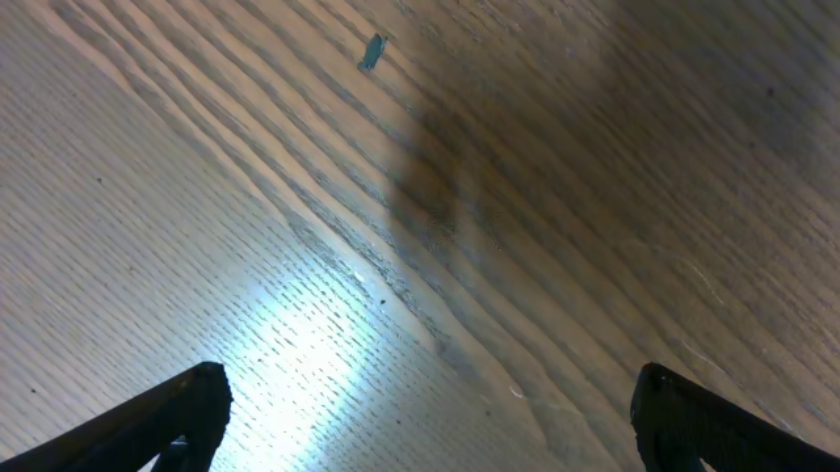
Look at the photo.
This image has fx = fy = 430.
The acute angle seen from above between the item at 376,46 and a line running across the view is 61 deg.
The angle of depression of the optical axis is 82 deg.
